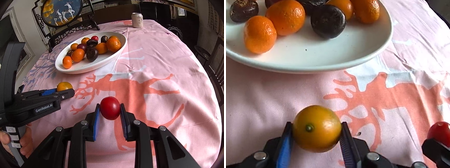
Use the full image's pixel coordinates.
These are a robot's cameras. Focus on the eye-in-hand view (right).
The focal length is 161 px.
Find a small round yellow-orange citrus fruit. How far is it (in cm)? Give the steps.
Position in the image: (316, 128)
Opposite edges: (292, 122), (340, 135)
Size in the image = sqrt((340 - 292)**2 + (135 - 122)**2) = 50 px
True size ~ 3.4 cm
Distance = focal length * true size / size in the image = 161 * 3.4 / 50 = 10.9 cm
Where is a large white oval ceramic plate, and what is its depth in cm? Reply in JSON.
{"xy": [305, 60], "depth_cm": 16.5}
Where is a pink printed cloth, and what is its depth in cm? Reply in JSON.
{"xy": [407, 66], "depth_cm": 19.3}
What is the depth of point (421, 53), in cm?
21.4
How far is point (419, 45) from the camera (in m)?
0.223
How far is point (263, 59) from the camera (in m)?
0.157
